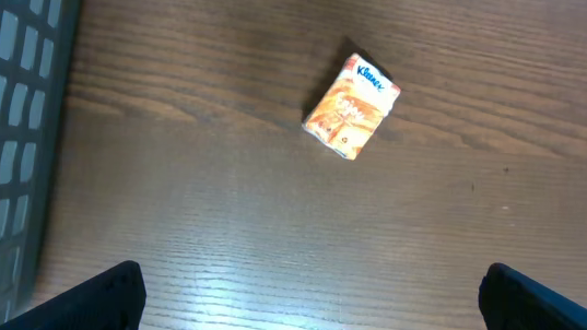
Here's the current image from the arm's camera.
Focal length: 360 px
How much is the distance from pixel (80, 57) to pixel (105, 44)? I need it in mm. 23 mm
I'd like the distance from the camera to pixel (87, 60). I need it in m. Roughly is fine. 0.30 m
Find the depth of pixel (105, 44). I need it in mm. 302 mm
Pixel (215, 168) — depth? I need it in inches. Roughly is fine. 12 in
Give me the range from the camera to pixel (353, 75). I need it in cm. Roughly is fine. 28 cm
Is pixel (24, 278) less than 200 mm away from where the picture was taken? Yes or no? No
